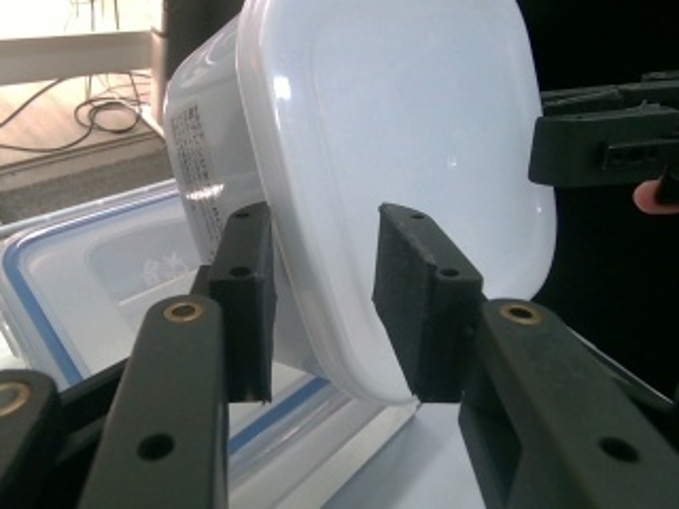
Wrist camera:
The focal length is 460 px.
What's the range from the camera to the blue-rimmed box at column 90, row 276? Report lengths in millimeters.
Roughly 173 mm from the viewpoint.
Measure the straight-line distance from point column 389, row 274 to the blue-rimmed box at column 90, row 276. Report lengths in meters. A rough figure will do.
Roughly 0.13 m.
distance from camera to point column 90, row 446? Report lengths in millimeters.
It's 61 mm away.
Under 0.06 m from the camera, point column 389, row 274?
No.
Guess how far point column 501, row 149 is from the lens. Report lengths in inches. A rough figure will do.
The camera is 8 in from point column 501, row 149.
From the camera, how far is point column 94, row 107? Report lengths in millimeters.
Roughly 1839 mm from the viewpoint.
